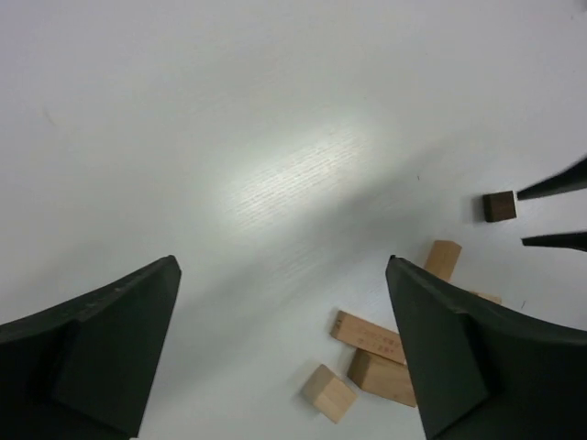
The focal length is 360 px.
the tan cube seen at (329, 392) aperture needed (cm) = 4.1
3D dist the dark cube seen at (499, 206) to the tan cube seen at (329, 392) (cm) = 25.0
closer one (the dark cube seen at (499, 206), the tan cube seen at (329, 392)) = tan cube
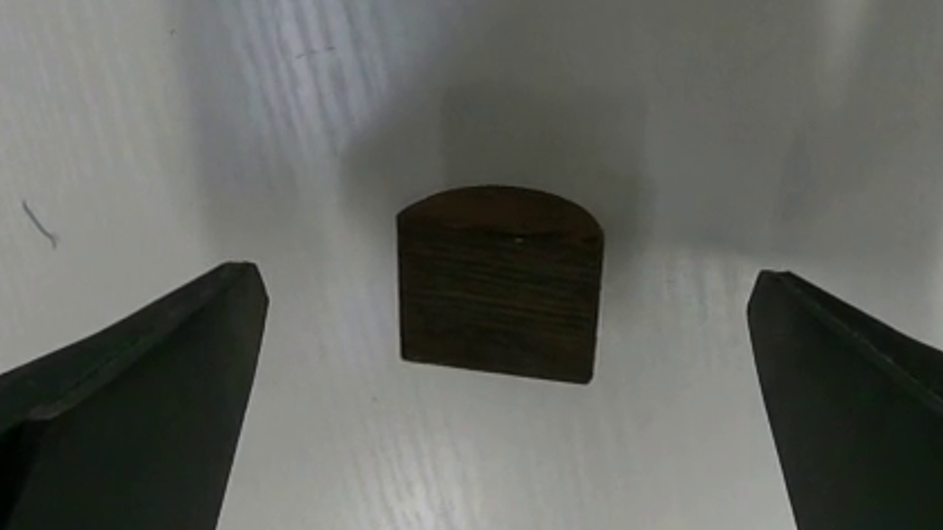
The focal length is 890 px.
the small dark brown wooden block aperture needed (cm) = 3.5
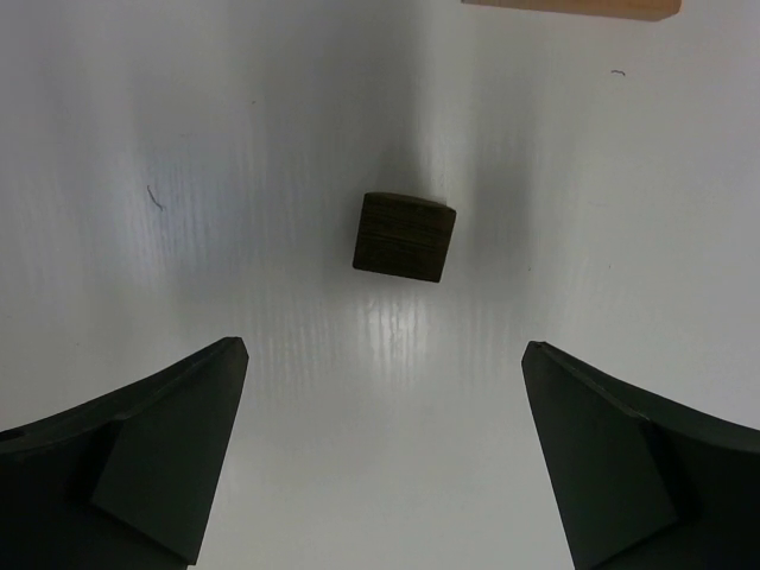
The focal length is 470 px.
the lone dark block aperture needed (cm) = 3.5
